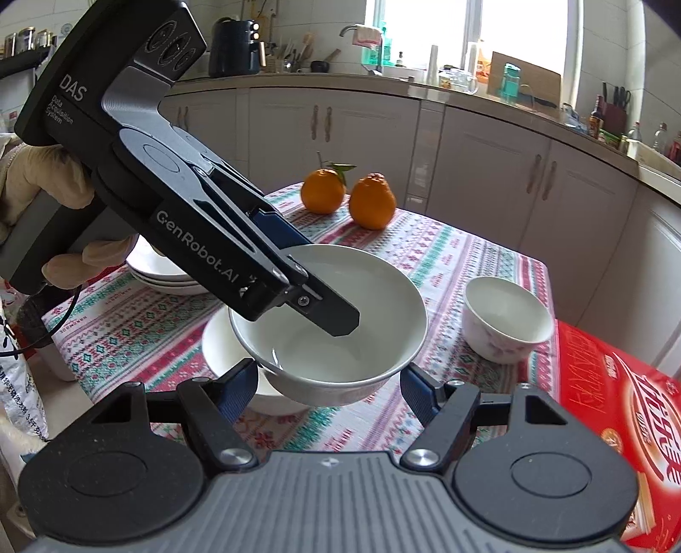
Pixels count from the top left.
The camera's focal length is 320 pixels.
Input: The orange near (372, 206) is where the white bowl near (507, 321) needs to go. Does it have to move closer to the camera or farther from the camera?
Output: Farther
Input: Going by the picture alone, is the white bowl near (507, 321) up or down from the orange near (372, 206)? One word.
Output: Down
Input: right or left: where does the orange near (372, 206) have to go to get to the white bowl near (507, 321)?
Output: Right
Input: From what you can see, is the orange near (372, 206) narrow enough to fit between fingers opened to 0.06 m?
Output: Nope
